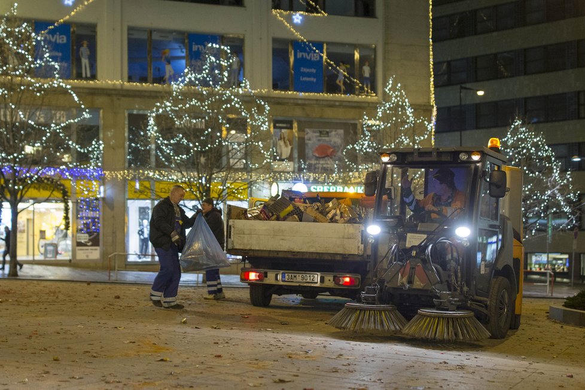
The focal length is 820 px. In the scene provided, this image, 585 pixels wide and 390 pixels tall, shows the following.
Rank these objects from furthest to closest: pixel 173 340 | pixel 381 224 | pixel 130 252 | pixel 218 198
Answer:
pixel 130 252 → pixel 218 198 → pixel 381 224 → pixel 173 340

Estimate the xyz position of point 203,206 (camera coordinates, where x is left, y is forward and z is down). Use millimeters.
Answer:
(1735, 16109, 228)

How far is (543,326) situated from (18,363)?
917 centimetres

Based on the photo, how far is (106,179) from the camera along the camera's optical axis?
32.0m

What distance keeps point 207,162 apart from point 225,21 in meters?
9.13

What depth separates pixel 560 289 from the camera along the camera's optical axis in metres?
30.5

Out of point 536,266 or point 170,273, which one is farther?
point 536,266

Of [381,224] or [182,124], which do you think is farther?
[182,124]

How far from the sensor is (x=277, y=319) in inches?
504

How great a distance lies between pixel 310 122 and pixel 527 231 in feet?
50.3

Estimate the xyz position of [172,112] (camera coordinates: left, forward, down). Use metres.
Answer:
(4.11, 28.28, -2.82)

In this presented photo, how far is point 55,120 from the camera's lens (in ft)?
92.6

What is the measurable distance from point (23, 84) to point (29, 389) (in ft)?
70.6

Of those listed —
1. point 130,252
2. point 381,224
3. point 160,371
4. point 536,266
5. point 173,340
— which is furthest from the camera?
point 536,266

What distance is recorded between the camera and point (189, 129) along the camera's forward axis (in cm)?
2762

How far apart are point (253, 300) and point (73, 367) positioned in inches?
290

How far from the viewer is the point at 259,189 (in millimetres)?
33250

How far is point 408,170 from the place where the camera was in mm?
11656

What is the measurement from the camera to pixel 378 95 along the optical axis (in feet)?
116

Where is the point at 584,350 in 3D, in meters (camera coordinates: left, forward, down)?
(-3.81, 10.77, 2.03)

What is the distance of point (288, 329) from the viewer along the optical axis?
37.4 feet

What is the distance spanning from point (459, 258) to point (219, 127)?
17.7 metres

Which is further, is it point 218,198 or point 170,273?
point 218,198
